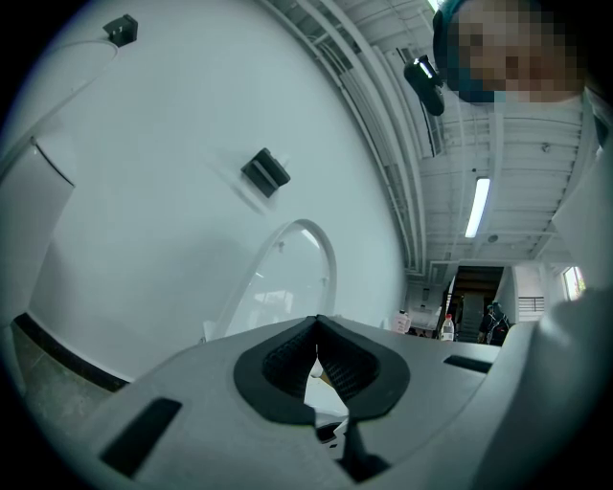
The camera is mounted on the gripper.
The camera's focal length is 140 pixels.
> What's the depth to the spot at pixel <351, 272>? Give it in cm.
around 113.6 centimeters
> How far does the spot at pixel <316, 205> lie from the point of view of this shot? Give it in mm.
around 843 millimeters
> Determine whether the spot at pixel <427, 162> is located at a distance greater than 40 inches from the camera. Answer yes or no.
yes
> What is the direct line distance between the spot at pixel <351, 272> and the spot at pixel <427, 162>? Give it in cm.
around 192.6 centimeters
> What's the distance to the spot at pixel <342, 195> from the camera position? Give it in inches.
around 41.7 inches
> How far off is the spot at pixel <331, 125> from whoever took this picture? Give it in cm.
around 100.8 centimeters
